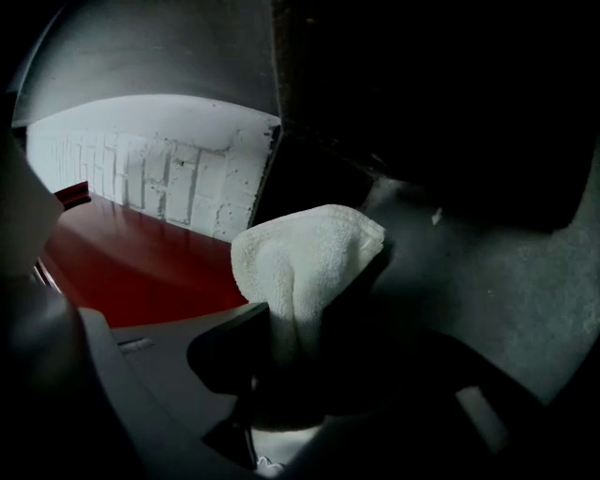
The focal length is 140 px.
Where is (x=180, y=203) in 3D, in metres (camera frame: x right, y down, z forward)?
(-0.229, -0.070, 0.225)

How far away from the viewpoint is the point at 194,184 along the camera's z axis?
0.212 meters

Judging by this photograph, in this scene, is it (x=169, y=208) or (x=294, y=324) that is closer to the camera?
(x=294, y=324)

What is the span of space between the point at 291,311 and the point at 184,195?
280mm

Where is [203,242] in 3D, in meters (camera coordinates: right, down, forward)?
(-0.164, 0.004, 0.220)

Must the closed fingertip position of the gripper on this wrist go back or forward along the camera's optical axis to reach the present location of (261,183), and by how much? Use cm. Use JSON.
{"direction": "forward", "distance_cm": 9.2}

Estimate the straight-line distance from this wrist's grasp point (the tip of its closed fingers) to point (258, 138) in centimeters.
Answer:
21.9

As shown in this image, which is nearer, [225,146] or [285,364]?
[285,364]

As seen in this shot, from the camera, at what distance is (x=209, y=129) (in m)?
0.166

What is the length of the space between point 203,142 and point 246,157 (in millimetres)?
80

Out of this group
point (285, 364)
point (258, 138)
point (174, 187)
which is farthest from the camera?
point (174, 187)

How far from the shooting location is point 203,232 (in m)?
0.251

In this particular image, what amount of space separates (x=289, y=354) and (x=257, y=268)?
0.066 meters

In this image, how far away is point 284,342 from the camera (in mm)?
84

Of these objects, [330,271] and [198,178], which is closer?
[330,271]

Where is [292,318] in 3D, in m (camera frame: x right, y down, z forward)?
(-0.004, 0.052, 0.087)

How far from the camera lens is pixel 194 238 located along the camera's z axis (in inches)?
8.66

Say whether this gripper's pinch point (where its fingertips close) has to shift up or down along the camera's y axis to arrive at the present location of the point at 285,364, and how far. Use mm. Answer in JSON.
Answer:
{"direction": "down", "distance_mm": 35}

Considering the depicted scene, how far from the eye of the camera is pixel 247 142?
0.180 meters

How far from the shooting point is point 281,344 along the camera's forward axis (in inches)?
3.29

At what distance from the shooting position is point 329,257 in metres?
0.090

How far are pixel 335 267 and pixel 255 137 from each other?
208mm

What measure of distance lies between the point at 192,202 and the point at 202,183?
45 millimetres

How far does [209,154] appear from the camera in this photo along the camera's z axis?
0.628ft

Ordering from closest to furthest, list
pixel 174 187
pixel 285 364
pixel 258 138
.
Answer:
pixel 285 364, pixel 258 138, pixel 174 187

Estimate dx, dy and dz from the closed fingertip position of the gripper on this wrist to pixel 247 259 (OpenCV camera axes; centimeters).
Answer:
(-3.3, -3.8, 0.0)

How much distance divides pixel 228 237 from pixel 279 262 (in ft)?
0.611
